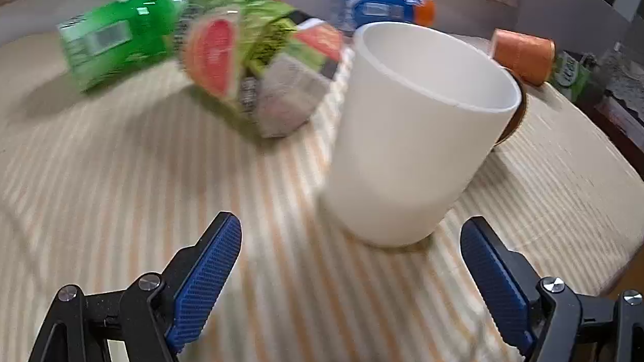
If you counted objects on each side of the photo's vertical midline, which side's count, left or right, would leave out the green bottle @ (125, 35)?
right
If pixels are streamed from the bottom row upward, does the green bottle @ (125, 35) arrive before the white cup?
no
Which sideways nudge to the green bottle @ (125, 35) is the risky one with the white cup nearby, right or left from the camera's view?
right
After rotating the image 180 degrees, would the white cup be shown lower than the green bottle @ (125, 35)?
no
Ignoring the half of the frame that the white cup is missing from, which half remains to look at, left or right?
right
